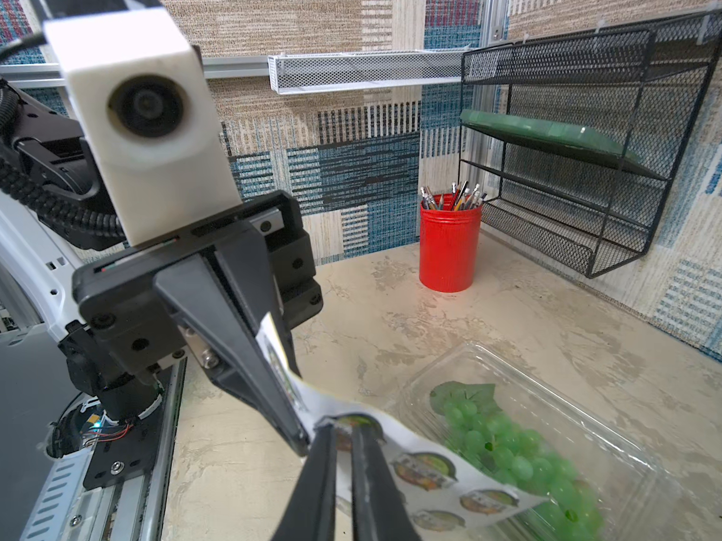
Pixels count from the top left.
Could you check which is nearer to the camera, the spot at pixel column 536, row 267 or the spot at pixel column 603, row 340? the spot at pixel column 603, row 340
i need the depth for the spot at pixel column 152, row 132 93mm
Please tell me the depth of the spot at pixel column 82, row 353 as seen from the camera. 327mm
Do you think the spot at pixel column 247, row 511 or the spot at pixel column 367, row 25 is closer to the camera? the spot at pixel column 247, row 511
